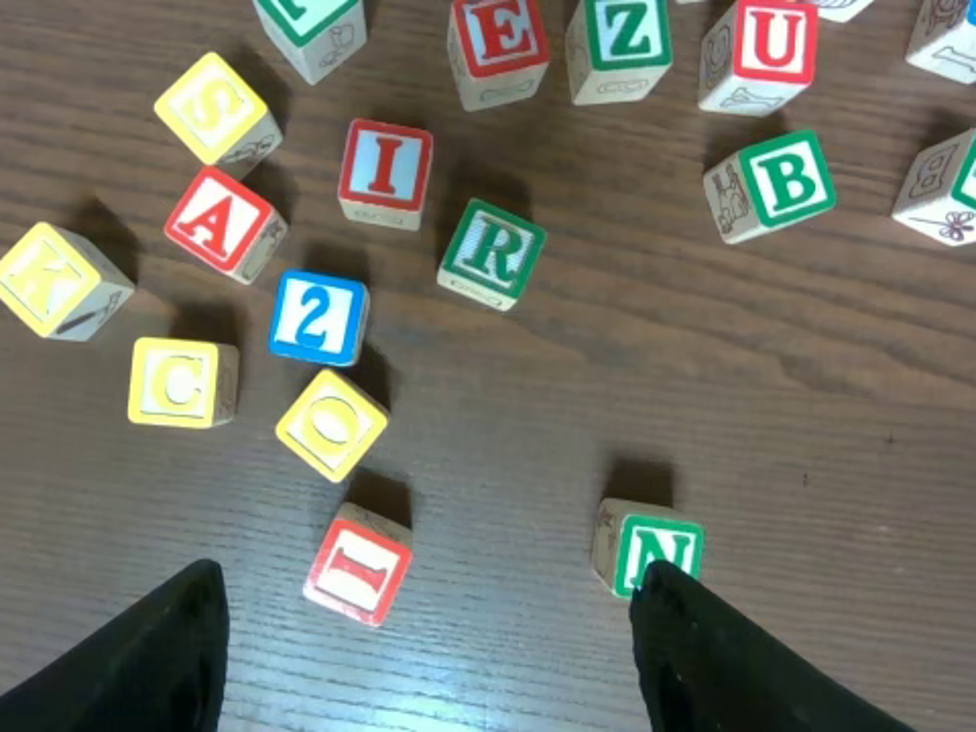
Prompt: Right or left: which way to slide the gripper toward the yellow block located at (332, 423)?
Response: Left.

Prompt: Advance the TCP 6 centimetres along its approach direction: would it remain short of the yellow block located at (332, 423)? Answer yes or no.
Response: Yes.

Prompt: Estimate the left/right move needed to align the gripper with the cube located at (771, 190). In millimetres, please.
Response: Right 124 millimetres.

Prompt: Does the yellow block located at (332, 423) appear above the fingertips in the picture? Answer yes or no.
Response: Yes.

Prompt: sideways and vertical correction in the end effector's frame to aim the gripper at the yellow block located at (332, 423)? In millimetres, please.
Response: Left 32 millimetres / down 47 millimetres.

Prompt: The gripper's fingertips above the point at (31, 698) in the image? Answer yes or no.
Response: Yes.

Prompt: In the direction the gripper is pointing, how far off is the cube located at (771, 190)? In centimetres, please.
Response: 16.9 centimetres.

